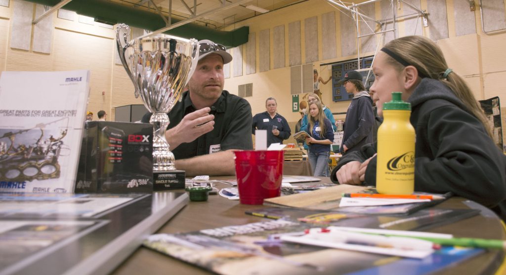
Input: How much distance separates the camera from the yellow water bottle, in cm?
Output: 85 centimetres.
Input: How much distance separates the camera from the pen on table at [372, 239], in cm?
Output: 53 centimetres.
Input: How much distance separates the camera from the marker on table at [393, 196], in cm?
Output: 82 centimetres.
